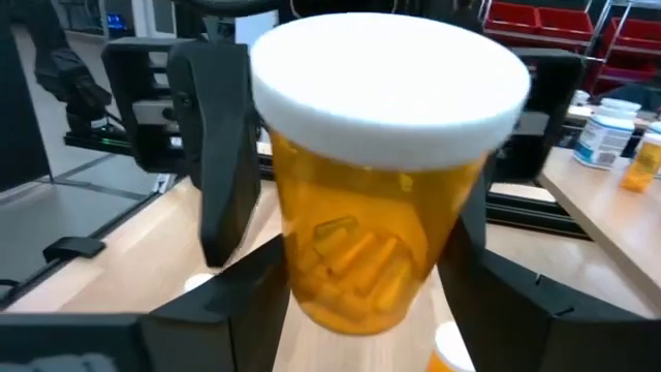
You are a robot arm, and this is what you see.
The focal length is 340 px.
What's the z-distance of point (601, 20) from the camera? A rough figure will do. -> about 341 cm
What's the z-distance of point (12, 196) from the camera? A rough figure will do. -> about 199 cm
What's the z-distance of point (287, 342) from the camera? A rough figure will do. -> about 32 cm
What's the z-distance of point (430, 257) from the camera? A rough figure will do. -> about 8 cm
